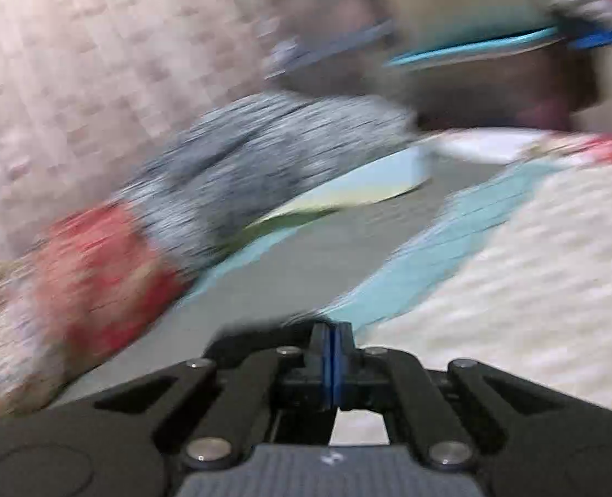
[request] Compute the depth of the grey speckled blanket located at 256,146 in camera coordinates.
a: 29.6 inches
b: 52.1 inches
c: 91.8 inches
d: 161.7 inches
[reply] a: 29.6 inches
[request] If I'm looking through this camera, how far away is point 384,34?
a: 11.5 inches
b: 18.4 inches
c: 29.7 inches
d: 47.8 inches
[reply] c: 29.7 inches
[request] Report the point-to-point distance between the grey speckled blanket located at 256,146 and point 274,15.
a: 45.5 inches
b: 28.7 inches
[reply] b: 28.7 inches
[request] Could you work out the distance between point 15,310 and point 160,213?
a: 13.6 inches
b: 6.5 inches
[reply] a: 13.6 inches
